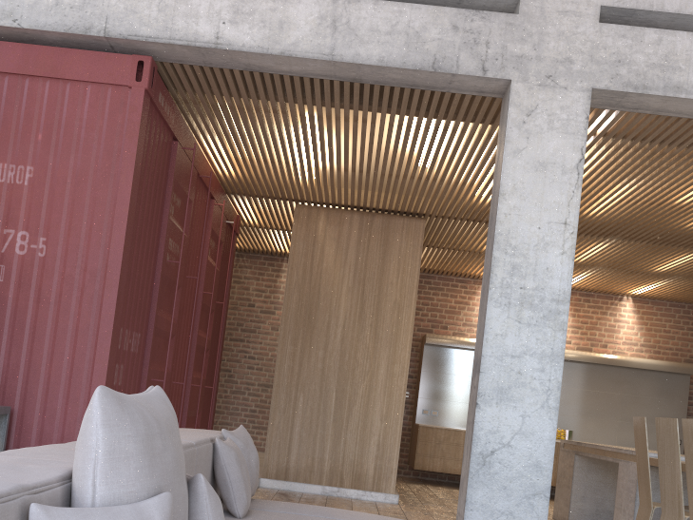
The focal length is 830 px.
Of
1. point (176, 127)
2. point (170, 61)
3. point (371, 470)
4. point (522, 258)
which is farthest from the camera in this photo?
point (371, 470)

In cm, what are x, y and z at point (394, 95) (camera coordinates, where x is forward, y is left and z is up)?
(618, -34, 117)

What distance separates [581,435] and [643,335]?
6.49 ft

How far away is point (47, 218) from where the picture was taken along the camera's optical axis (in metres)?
5.64

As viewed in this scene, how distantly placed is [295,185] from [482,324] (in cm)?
406

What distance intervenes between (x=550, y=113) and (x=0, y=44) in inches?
147

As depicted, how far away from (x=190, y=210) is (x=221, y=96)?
1.28 m

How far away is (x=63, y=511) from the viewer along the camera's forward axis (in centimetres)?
144

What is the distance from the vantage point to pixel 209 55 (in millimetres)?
5842

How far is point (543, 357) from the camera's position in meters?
5.35

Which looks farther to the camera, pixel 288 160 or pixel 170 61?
pixel 288 160

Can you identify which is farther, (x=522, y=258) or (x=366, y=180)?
(x=366, y=180)

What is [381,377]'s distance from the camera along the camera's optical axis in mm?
9204

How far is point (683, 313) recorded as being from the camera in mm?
13329

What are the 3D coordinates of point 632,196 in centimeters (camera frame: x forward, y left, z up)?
(801, -268, 58)

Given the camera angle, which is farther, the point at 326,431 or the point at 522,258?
the point at 326,431

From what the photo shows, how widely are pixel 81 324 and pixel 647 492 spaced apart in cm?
430

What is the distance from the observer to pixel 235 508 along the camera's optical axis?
3.44m

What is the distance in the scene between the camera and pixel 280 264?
13450mm

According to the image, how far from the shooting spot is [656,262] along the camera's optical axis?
35.1 ft

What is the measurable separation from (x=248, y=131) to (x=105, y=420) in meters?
5.96

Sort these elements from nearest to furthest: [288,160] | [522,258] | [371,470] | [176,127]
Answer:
1. [522,258]
2. [176,127]
3. [288,160]
4. [371,470]

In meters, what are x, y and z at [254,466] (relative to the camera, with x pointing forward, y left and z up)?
(3.97, 0.45, -1.00)
